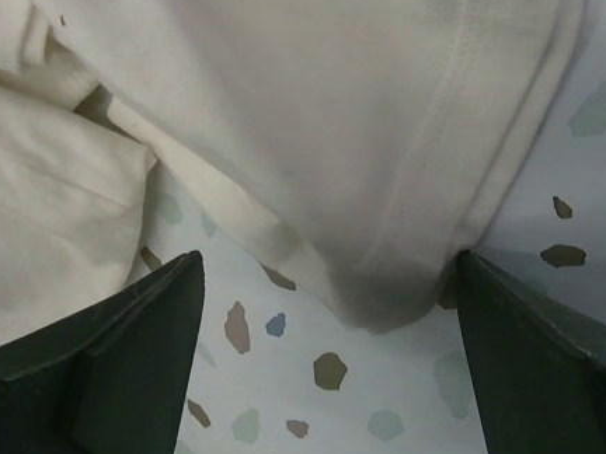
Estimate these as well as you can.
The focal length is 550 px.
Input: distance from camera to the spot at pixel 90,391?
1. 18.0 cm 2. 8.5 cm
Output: 2
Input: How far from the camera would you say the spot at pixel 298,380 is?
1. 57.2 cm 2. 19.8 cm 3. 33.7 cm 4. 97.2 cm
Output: 2
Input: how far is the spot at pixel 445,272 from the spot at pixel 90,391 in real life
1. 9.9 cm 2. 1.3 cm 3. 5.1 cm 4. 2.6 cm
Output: 1
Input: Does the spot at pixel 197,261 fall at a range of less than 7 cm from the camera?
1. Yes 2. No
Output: 2
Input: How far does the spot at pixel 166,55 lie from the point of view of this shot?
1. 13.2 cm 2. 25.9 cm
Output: 1
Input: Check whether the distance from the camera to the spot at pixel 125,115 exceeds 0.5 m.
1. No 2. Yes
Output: 1
